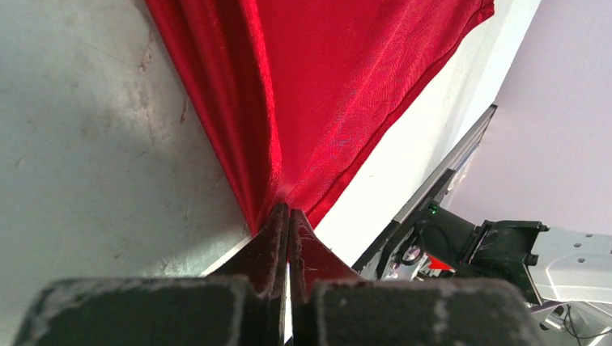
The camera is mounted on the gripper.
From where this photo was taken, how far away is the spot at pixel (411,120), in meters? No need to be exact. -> approx. 0.25 meters
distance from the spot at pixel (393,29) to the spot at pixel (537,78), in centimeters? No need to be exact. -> approx. 56 centimeters
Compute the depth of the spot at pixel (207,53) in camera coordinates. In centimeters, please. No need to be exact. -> approx. 8 centimeters
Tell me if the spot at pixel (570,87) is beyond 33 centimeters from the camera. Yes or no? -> yes
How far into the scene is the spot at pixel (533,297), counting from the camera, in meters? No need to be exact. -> approx. 0.37 meters
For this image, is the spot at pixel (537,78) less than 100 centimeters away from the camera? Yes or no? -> yes
